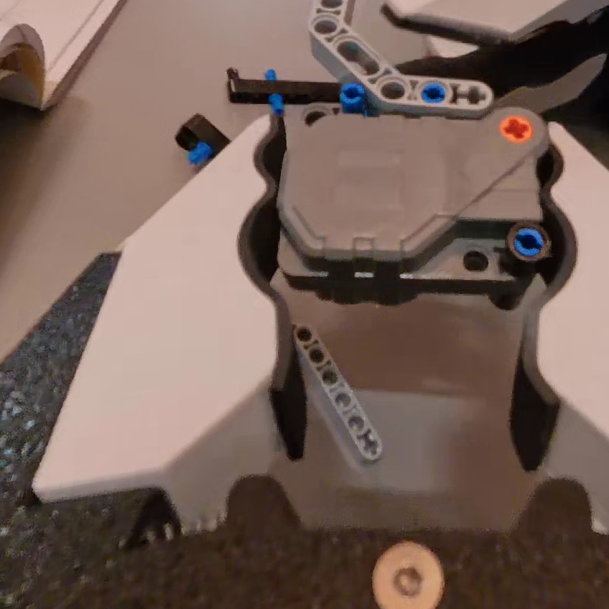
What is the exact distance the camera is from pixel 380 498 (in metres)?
0.188

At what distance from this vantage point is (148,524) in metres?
0.069

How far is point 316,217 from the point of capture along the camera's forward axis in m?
0.104

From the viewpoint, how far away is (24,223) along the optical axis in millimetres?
204

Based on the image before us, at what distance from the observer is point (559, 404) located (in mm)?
69

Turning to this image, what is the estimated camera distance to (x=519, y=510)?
0.636ft

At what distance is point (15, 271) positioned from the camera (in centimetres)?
19.7

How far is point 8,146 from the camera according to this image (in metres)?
0.214
